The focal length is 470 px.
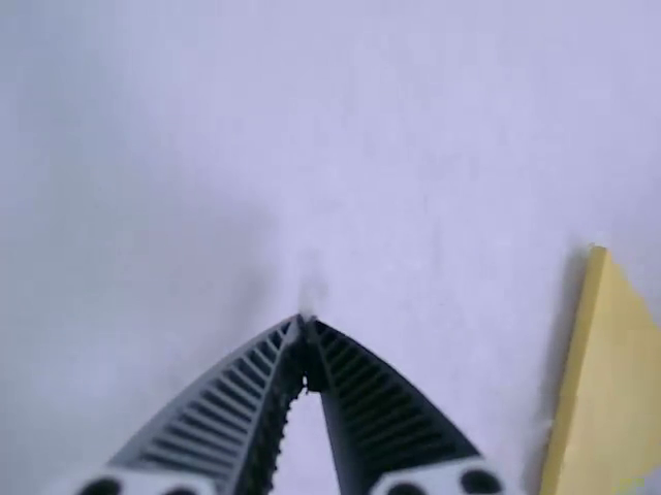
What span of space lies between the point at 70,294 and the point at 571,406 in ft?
0.542

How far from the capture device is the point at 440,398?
0.156m

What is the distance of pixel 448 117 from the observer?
5.57 inches

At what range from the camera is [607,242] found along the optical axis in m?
0.148

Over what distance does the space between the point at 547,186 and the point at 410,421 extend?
0.298ft

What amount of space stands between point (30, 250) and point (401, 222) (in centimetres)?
11.6

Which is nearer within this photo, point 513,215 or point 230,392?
point 230,392

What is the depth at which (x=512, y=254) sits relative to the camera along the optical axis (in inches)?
5.88

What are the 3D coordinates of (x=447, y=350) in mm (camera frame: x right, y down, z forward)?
(42, 35, 154)

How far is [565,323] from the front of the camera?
15.3 centimetres

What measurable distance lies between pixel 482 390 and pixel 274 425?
0.277 feet

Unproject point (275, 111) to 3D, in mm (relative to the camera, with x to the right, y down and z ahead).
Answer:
(-13, -38, 139)

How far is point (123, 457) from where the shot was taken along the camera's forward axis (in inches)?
3.39

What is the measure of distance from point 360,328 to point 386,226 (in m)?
0.034

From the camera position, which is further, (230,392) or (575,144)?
(575,144)

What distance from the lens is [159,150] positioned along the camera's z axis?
0.459ft

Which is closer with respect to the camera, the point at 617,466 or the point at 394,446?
the point at 394,446

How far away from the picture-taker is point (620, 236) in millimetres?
147

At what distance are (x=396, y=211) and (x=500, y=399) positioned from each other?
72 mm

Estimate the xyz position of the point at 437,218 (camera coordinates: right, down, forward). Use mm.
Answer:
(37, -7, 147)

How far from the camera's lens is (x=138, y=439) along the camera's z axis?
0.292 feet
